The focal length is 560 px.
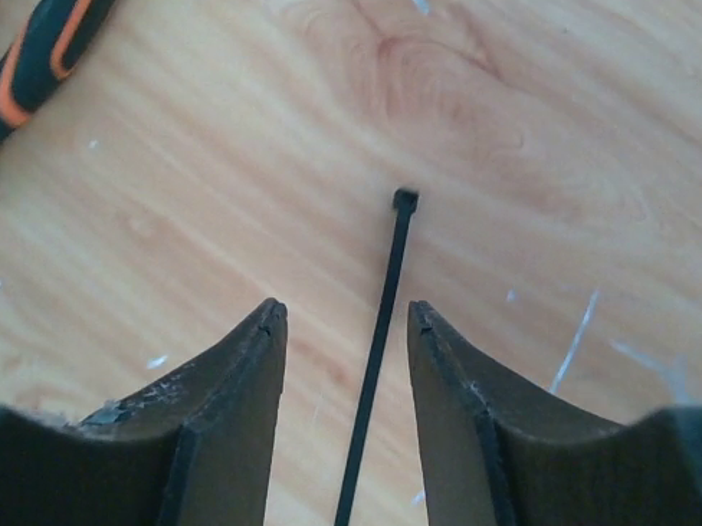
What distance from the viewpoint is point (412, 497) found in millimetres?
194

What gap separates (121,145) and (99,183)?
0.02 metres

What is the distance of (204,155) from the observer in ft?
0.66

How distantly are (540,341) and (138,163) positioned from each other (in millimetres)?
156

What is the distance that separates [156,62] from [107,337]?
0.10 metres

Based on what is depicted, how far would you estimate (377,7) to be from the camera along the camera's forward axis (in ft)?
0.67

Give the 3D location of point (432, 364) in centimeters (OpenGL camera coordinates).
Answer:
(1.5, -1.9, -10.7)

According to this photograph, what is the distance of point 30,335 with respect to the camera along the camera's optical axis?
196 mm

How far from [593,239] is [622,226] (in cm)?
1.2

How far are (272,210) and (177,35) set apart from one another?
75 mm

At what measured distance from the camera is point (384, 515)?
19.3cm

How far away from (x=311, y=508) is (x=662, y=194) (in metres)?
0.17

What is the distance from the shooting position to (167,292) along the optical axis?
7.78 inches

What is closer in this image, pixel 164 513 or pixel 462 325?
pixel 164 513

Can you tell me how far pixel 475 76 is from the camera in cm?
20.2

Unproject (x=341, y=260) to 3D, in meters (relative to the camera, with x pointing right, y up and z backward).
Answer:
(-0.003, 0.001, -0.198)

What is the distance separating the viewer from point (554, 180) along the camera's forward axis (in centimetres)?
20.0

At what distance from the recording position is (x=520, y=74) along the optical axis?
0.665 feet

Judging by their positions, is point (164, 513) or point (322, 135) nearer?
point (164, 513)

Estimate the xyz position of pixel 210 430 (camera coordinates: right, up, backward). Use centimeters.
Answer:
(-1.8, -2.2, -7.3)
